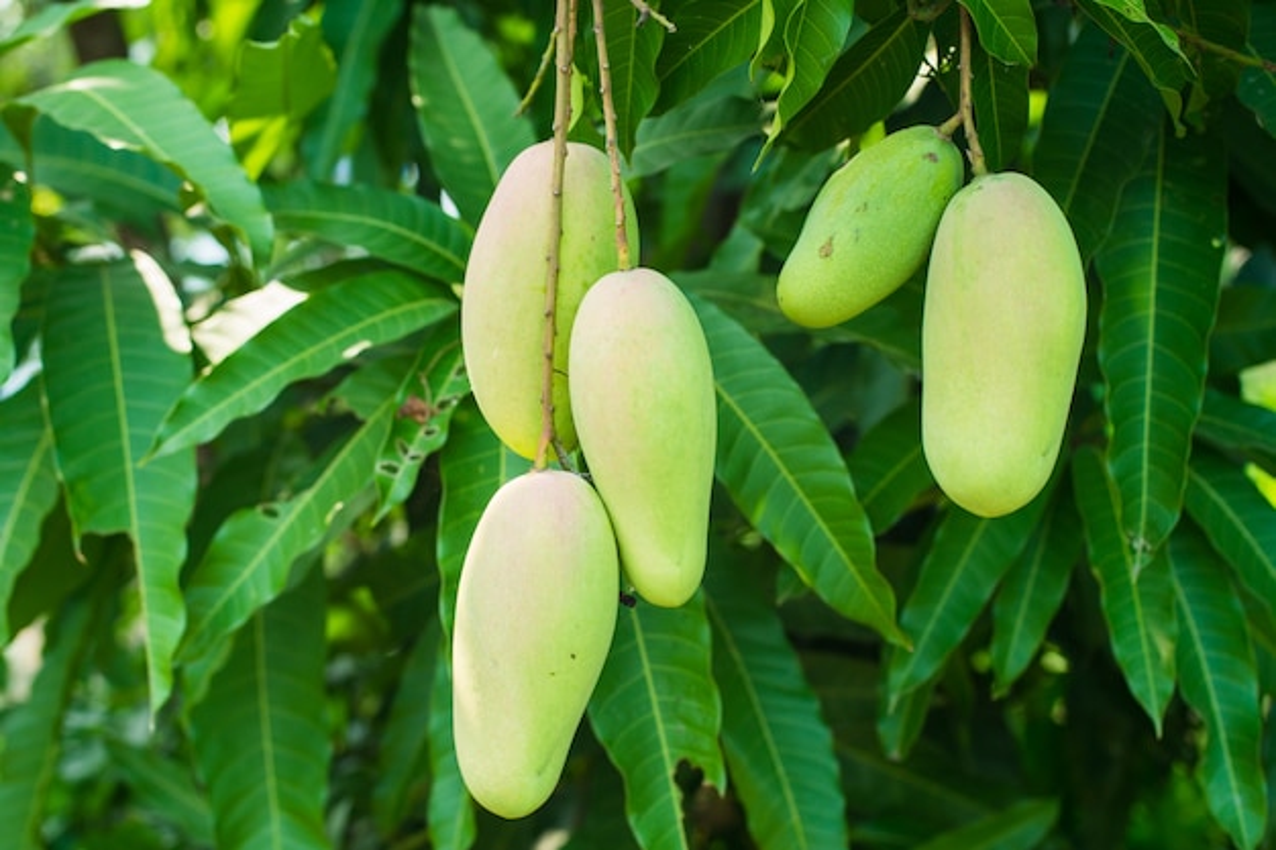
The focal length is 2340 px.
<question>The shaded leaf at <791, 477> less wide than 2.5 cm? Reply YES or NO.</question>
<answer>NO</answer>
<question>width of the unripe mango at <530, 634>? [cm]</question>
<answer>5.2 cm</answer>
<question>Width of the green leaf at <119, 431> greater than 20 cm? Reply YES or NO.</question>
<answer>NO</answer>
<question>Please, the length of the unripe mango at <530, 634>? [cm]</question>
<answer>11.9 cm</answer>
